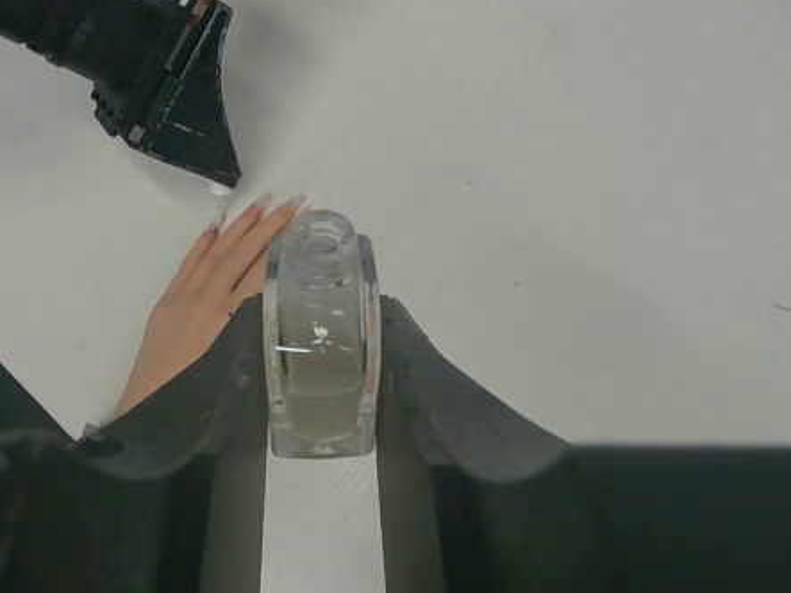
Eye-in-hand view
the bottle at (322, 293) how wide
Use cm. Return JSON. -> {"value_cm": 2}
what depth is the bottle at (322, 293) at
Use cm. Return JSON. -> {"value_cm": 12}
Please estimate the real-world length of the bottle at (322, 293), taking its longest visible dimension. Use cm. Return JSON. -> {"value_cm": 4}
